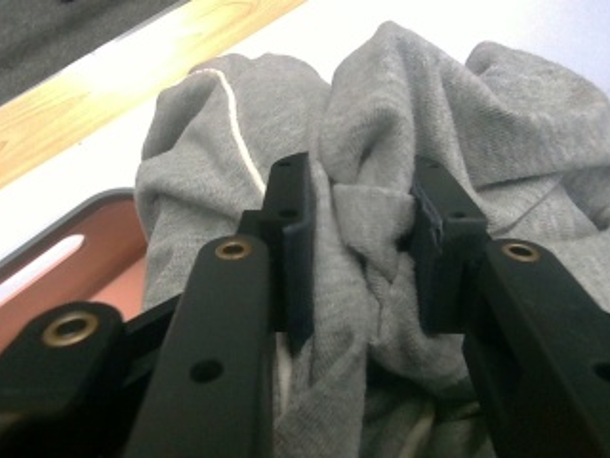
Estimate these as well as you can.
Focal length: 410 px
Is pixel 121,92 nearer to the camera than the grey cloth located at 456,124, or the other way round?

grey cloth located at 456,124

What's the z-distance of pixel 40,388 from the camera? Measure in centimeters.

5.4

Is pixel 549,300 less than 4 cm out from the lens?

No

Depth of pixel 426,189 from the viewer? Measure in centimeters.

9.5

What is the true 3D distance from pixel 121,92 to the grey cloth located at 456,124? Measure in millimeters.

387

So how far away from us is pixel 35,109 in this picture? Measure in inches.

15.9

